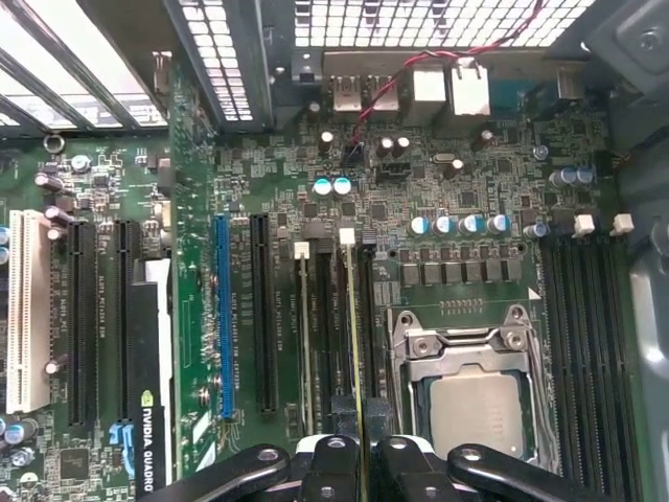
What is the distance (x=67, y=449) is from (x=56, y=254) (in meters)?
0.09

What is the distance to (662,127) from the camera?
0.603 feet

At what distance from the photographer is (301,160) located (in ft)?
0.67

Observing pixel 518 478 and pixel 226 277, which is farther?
pixel 226 277

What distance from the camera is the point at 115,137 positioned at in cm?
19.8

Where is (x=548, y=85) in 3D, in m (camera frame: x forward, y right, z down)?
(0.199, 0.105, -0.083)

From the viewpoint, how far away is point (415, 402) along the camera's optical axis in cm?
19.3

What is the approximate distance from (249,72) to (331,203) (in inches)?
2.88

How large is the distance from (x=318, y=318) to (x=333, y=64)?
114 millimetres

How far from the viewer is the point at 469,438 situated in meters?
0.19

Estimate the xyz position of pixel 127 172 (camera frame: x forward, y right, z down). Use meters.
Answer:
(0.197, -0.098, -0.041)

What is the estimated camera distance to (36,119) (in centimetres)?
17.9

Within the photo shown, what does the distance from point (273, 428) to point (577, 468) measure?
14.8cm

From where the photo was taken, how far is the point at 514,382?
195 millimetres

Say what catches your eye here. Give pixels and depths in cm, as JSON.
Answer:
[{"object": "expansion card", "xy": [146, 419], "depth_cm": 12.2}, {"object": "CPU socket", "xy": [476, 408], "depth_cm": 19.2}, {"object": "white clip", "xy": [347, 237], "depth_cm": 18.3}]

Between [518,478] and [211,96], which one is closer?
[518,478]

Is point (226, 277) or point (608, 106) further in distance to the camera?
point (608, 106)

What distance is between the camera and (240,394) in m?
0.19
